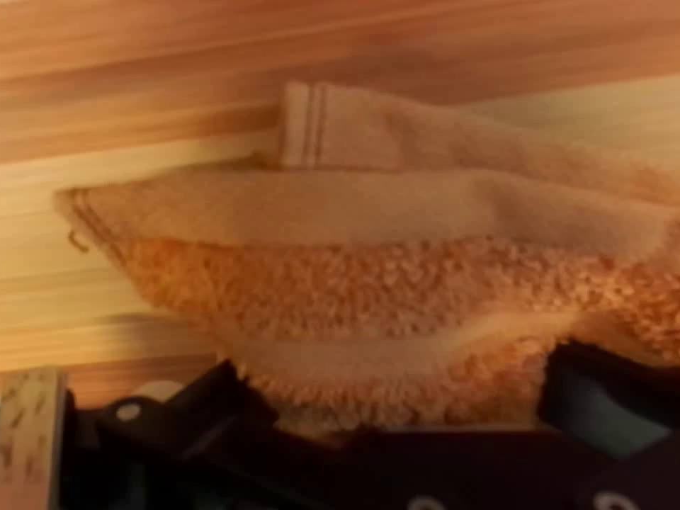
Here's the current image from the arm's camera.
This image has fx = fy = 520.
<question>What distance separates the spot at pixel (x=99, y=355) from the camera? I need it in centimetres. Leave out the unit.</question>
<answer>14.1</answer>
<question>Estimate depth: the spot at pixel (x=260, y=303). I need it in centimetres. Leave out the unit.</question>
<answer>11.8</answer>
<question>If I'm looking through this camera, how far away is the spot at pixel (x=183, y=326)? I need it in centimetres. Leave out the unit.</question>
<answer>13.7</answer>
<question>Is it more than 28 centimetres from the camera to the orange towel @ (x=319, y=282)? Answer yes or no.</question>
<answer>No</answer>
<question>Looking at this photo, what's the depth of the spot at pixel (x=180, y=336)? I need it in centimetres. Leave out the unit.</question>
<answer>13.9</answer>
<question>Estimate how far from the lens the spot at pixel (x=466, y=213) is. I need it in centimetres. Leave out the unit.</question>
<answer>11.5</answer>
